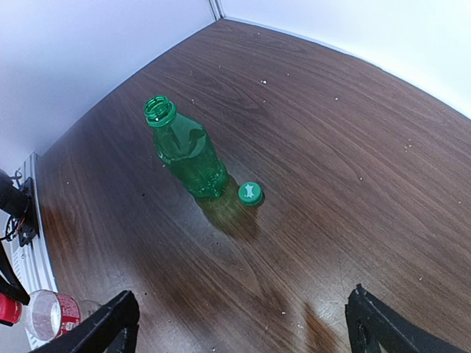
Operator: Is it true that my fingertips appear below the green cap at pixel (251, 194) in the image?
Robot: yes
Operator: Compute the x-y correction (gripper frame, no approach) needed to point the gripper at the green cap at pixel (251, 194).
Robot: 1.3 centimetres right, 6.1 centimetres down
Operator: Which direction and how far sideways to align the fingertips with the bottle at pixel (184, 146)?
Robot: 5.8 centimetres left
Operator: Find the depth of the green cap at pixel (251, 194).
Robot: 31.3 centimetres
